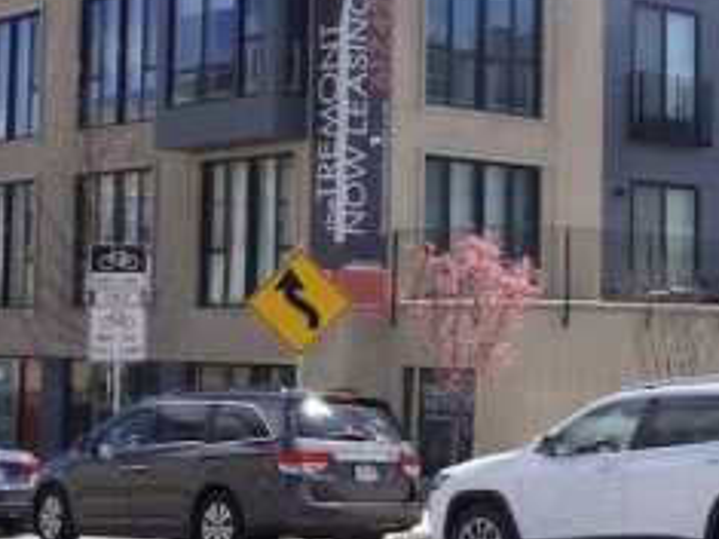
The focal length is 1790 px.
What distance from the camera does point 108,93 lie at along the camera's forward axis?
32.6 meters

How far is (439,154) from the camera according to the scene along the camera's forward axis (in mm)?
27377

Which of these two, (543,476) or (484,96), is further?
(484,96)

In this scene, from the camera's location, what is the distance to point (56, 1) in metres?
33.8

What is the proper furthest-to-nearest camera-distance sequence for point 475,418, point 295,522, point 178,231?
point 178,231 → point 475,418 → point 295,522

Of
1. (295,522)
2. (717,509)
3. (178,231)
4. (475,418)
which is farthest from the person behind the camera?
(178,231)

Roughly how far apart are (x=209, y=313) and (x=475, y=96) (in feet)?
18.3

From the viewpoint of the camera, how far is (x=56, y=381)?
32.7 metres

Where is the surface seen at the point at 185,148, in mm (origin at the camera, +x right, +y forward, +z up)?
(-2834, 29372, 1979)

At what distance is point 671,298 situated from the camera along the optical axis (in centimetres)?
2744

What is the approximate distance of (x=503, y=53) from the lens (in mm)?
28389

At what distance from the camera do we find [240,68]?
91.5ft

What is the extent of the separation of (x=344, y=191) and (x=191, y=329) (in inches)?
184

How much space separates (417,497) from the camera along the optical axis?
17.4m

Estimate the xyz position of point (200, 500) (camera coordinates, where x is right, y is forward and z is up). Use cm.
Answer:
(-154, 1764, -225)

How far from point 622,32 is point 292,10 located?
6.91m

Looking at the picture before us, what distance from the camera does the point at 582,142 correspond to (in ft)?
97.2

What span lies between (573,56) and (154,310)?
8.20m

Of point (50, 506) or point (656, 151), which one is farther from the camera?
point (656, 151)

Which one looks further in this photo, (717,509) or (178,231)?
(178,231)

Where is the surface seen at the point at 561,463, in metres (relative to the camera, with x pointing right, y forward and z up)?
(1.60, 14.11, -1.54)

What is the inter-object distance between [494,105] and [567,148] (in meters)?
1.75

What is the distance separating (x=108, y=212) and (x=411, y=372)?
8.46 m
